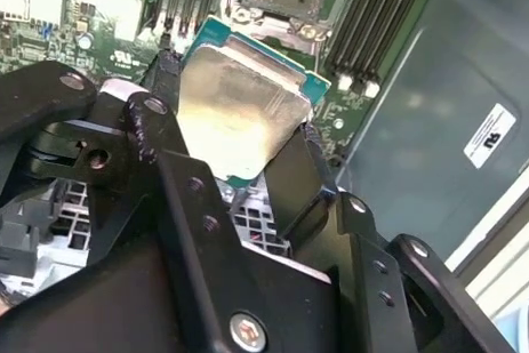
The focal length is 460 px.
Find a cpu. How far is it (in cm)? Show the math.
Pixel: (245, 99)
Edge pixels: (180, 75), (290, 139)
Span in pixels = √((290 − 180)² + (139 − 75)²) = 127 px
Physical span ≈ 4.2 cm
Depth = focal length × physical span ÷ span in pixels = 460 × 4.2 ÷ 127 = 15.2 cm
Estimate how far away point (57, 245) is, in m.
0.321
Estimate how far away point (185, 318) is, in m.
0.065
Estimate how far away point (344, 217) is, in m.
0.111
